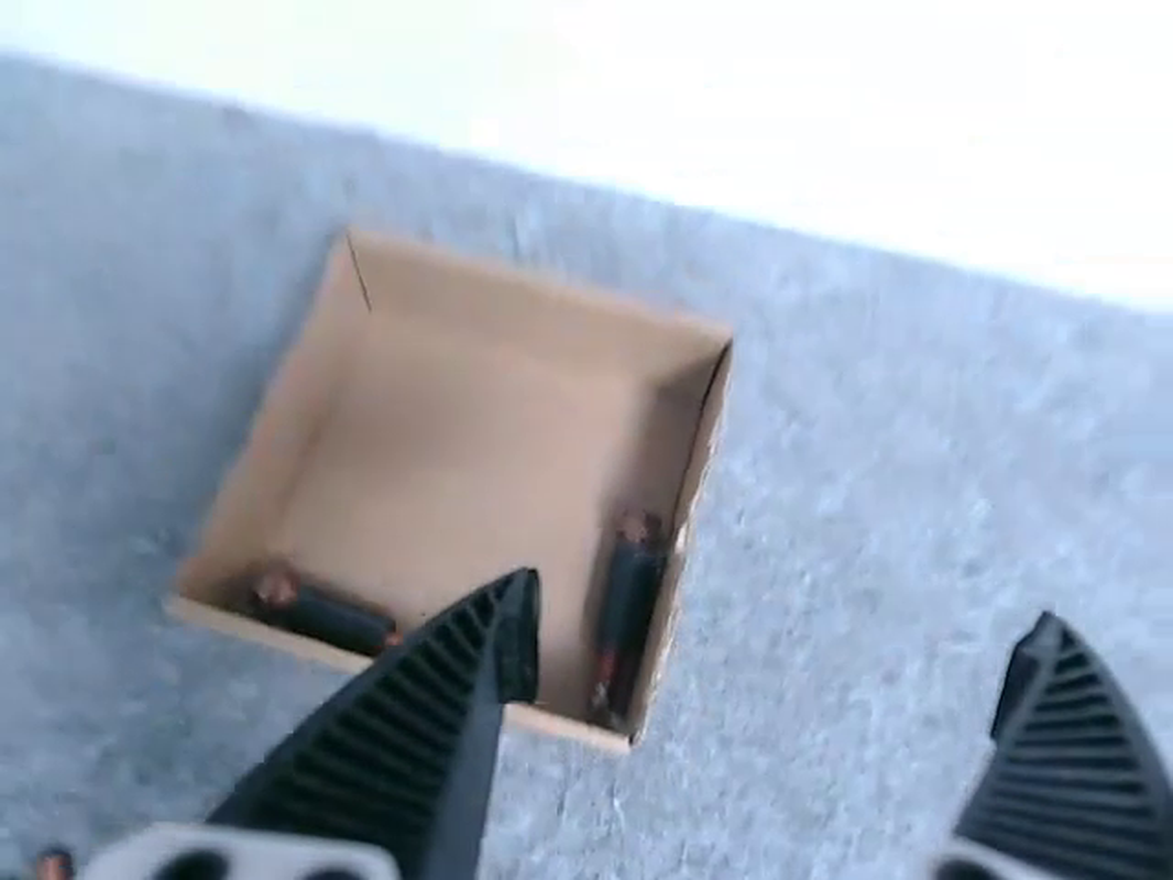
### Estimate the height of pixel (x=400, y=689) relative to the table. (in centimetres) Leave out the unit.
21.2

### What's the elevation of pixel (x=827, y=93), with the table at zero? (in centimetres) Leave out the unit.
7.5

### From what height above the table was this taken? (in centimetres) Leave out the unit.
31.5

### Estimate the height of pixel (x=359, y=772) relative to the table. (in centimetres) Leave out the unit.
22.1

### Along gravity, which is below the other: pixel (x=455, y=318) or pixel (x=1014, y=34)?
pixel (x=455, y=318)

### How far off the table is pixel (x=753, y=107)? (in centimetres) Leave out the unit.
6.2

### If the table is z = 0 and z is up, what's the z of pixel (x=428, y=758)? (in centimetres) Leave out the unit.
21.8

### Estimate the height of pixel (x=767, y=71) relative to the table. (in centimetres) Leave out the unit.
8.0

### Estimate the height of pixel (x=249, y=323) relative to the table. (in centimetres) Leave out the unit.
0.0

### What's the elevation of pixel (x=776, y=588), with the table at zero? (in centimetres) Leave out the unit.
0.0

